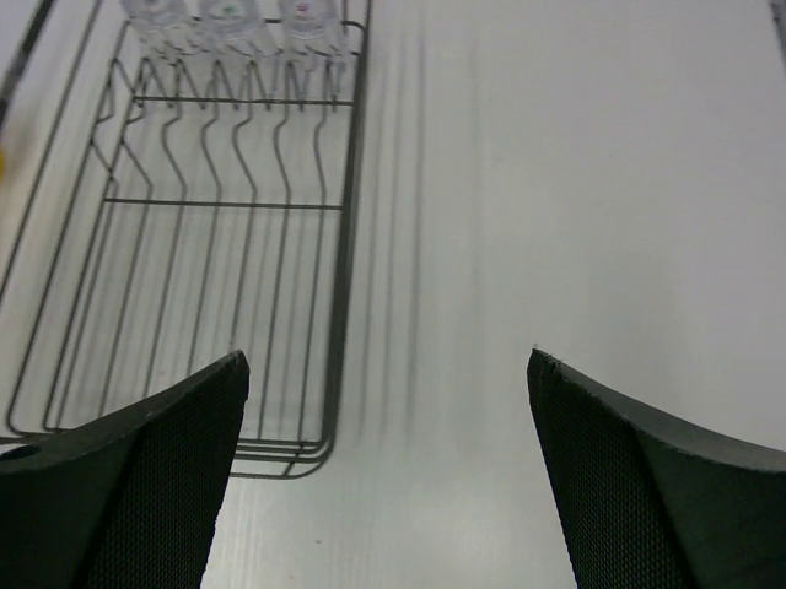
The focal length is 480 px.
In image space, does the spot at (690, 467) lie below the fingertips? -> yes
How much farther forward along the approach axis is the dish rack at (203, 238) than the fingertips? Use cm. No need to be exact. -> 23
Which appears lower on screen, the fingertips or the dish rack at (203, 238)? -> the fingertips
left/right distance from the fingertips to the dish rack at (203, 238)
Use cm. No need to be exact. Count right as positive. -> -16
